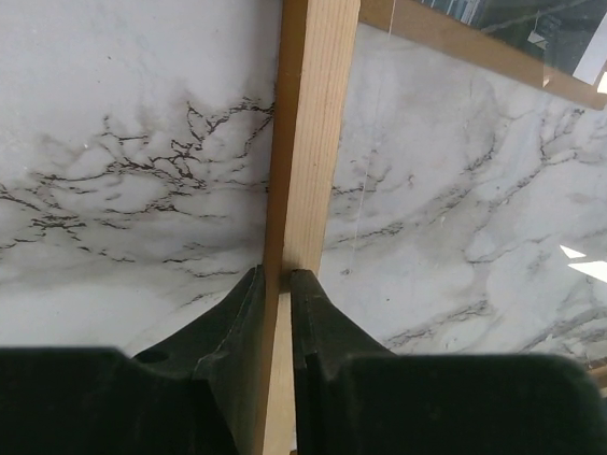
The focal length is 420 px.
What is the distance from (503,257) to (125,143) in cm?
19.5

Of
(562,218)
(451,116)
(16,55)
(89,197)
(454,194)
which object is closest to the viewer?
(16,55)

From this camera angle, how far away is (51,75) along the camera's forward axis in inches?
4.49

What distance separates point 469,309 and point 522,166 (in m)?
0.088

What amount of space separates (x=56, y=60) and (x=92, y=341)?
0.103m

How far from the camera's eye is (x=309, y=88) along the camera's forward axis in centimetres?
12.2

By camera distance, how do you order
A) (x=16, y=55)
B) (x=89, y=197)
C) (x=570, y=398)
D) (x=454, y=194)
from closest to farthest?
1. (x=570, y=398)
2. (x=16, y=55)
3. (x=89, y=197)
4. (x=454, y=194)

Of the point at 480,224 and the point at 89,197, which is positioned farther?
the point at 480,224

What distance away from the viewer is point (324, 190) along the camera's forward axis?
5.49 inches

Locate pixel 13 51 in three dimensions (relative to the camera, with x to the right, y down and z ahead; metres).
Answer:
(-0.076, -0.046, 0.108)

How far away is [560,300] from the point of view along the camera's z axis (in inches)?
10.80

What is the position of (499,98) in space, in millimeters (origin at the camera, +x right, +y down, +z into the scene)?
(81, -53, 173)

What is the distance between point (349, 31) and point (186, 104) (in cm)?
5.4

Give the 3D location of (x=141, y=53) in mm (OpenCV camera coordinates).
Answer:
(-46, -50, 119)

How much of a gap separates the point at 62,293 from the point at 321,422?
0.428 ft

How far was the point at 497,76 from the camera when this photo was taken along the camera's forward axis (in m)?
0.167

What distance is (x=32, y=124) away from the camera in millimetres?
118

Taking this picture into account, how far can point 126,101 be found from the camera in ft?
0.407

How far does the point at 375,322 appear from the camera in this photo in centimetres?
21.7

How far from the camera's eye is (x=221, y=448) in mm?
62

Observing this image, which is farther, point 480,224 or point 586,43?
point 480,224
